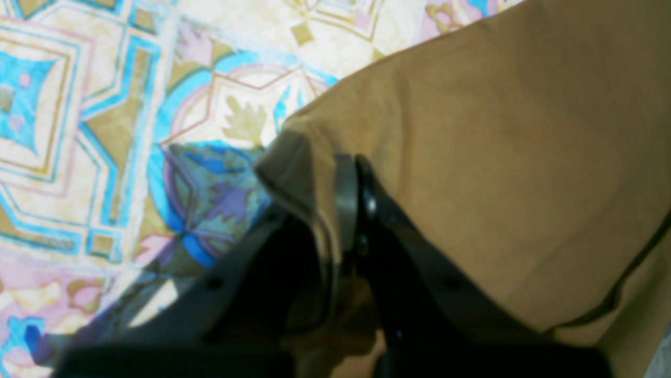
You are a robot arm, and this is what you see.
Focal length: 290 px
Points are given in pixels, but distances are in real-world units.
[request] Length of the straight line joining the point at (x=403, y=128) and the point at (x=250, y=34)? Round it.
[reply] 7 centimetres.
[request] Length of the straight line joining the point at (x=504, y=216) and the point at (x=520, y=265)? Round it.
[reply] 3 centimetres.
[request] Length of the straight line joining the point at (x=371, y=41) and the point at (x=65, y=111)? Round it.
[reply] 11 centimetres.
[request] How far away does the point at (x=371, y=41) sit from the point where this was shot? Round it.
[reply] 12 centimetres.
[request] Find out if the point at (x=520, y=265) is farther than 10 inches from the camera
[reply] No.
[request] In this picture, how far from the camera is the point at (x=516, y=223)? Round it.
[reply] 14 centimetres.
